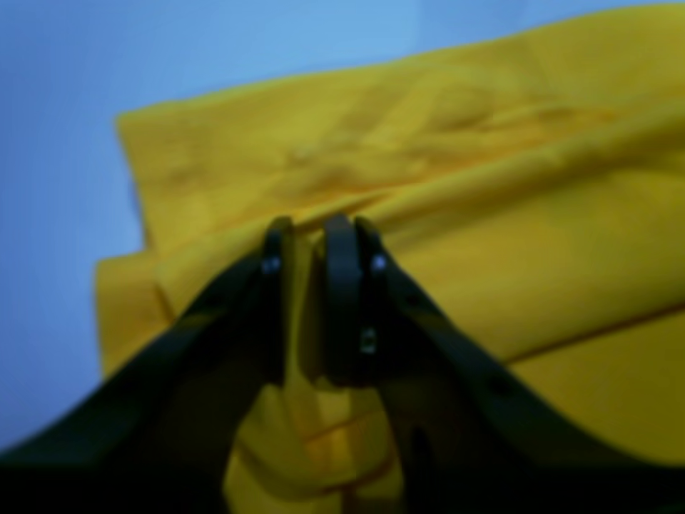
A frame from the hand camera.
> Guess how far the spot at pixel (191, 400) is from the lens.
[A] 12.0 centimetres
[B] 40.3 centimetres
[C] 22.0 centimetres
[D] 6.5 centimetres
D
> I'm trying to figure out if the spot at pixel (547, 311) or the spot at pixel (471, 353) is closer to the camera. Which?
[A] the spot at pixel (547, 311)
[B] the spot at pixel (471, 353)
B
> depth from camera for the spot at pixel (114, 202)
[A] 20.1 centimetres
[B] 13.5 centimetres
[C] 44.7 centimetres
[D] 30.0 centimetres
B
